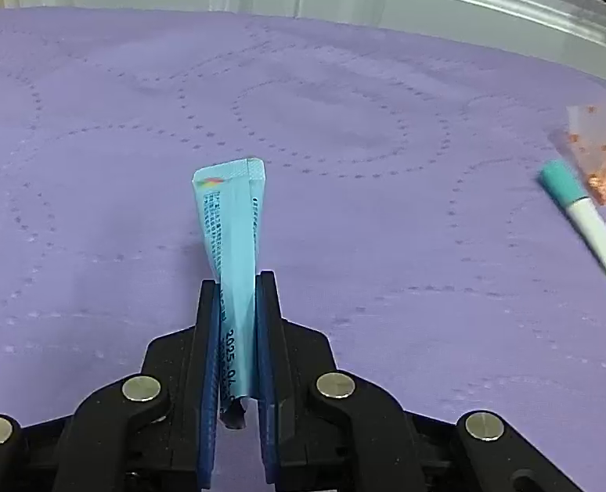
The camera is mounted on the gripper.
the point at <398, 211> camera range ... 8.8 in.
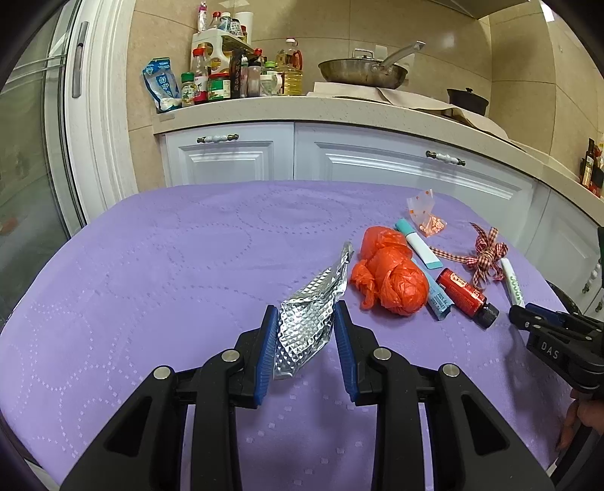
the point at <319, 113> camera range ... 18.2 in.
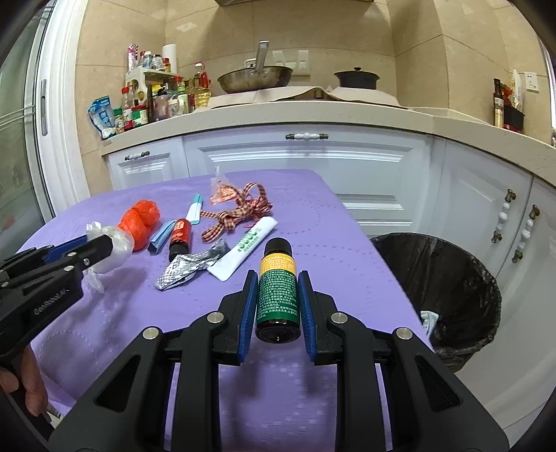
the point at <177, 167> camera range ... 25.2 in.
